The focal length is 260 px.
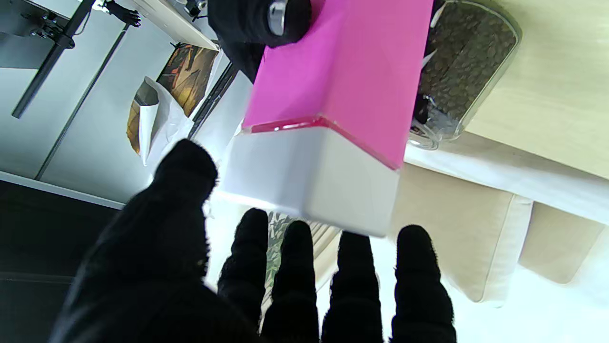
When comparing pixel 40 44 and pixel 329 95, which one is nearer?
pixel 329 95

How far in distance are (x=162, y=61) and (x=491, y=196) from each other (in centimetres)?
281.0

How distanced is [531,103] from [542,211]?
0.21 m

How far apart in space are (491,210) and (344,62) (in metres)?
0.55

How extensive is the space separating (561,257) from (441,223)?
18.6 cm

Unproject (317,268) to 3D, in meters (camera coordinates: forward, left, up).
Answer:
(0.707, -0.063, -0.251)

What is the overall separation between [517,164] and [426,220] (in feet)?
0.67

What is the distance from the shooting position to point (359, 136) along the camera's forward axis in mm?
98

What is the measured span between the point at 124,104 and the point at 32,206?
3.752ft

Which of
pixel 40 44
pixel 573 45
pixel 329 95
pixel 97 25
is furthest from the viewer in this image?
pixel 97 25

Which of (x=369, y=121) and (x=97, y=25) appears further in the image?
(x=97, y=25)

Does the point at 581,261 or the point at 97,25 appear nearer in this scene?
the point at 581,261

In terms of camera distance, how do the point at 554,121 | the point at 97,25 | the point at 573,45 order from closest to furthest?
the point at 573,45
the point at 554,121
the point at 97,25

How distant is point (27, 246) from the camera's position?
1.96 metres

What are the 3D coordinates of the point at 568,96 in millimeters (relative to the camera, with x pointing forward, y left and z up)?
(303, -326, 95)

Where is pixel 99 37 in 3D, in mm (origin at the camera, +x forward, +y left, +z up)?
(2104, 1601, 1134)

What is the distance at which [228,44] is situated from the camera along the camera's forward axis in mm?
150

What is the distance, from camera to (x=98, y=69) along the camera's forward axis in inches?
86.48

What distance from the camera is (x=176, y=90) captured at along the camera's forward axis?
2271 mm

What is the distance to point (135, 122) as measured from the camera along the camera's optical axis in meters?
2.13

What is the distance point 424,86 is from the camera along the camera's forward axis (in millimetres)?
267

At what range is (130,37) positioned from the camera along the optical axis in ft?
7.36

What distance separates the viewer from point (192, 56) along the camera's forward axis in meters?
2.25
